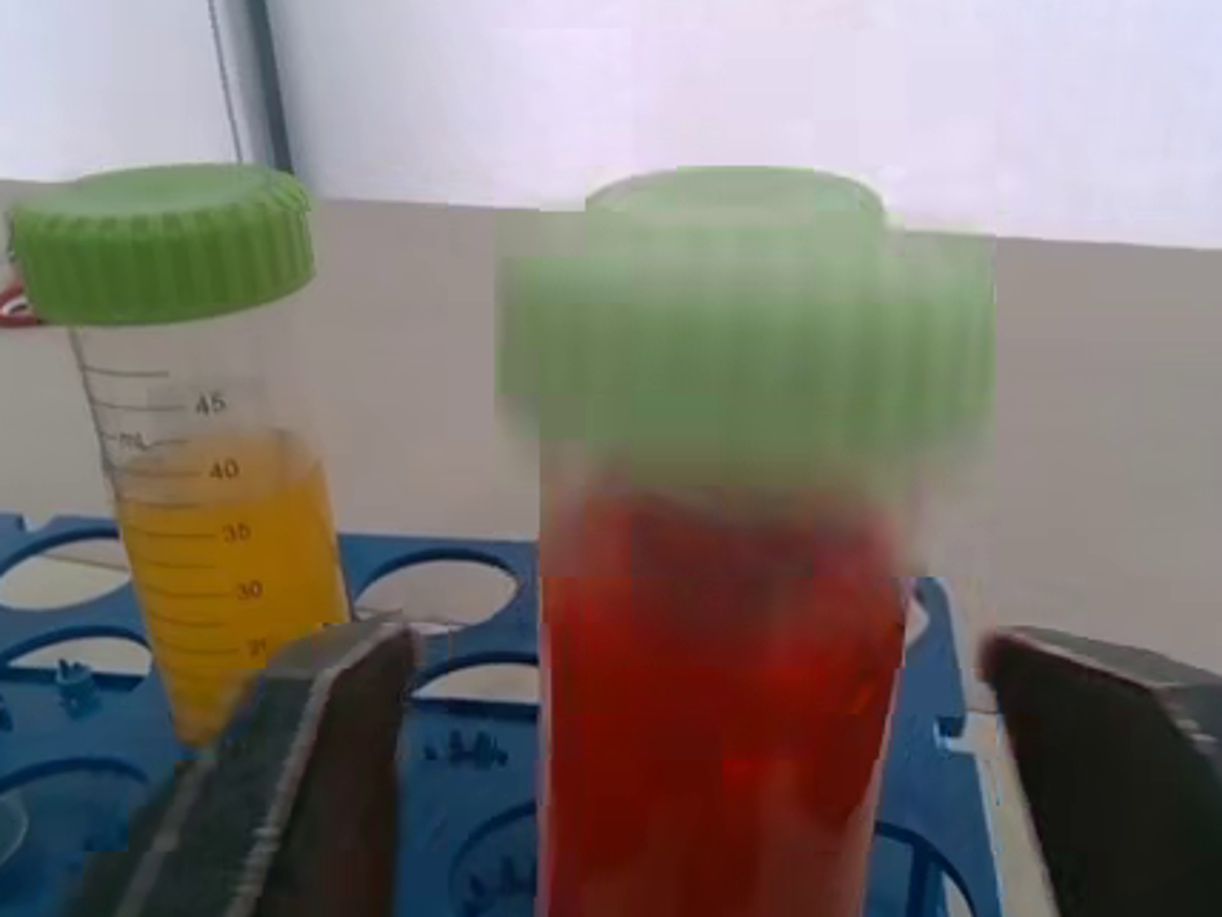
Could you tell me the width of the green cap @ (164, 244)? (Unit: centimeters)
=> 3.2 cm
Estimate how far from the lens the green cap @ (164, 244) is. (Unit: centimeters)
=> 12.1 cm
